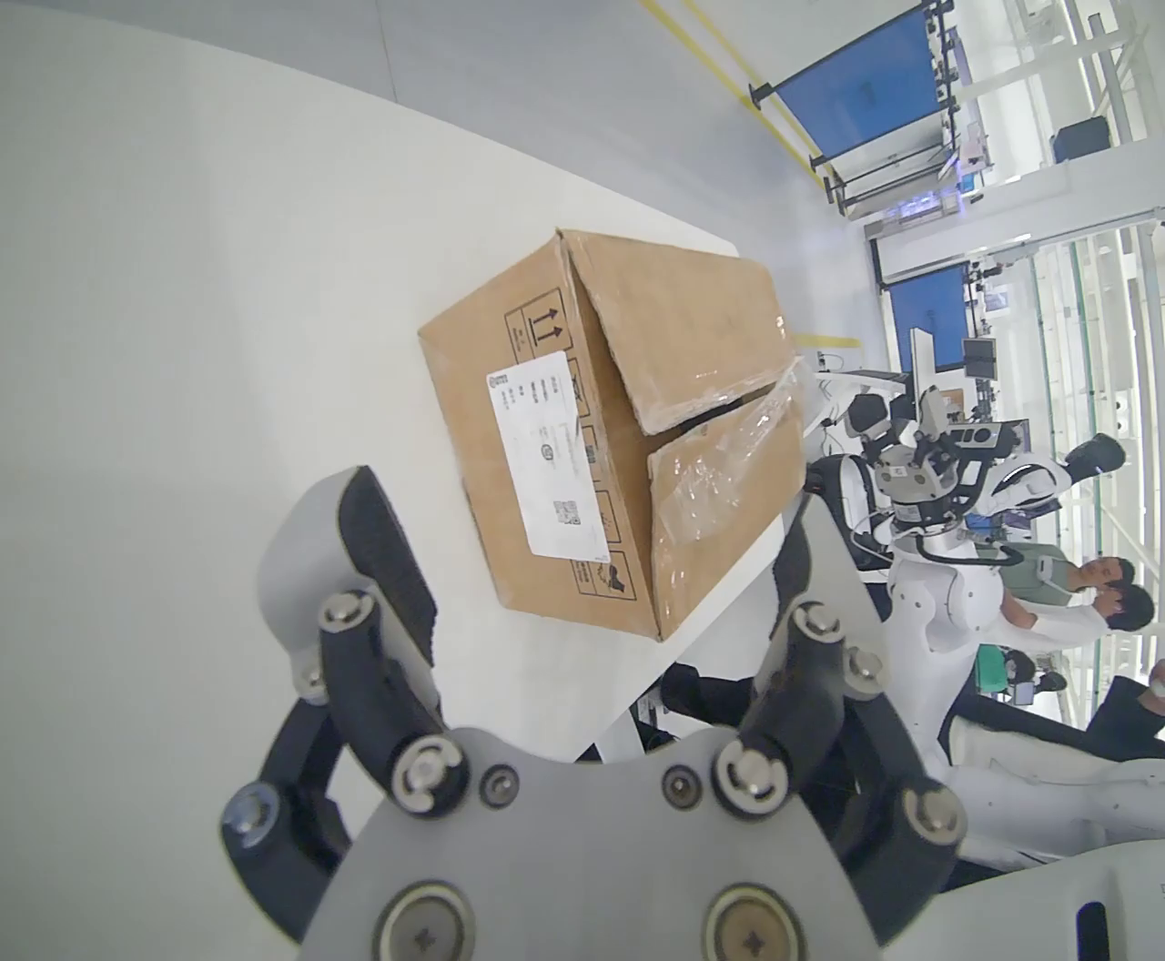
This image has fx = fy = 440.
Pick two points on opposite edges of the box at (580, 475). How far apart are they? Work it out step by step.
Physical span: about 25.5 cm
Opposite edges: (553, 616), (628, 239)
Span in the image = sqrt((628 - 553)^2 + (616 - 239)^2) = 384 px
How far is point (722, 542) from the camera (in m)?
0.31
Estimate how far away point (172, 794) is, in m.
0.21
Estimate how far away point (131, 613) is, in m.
0.21
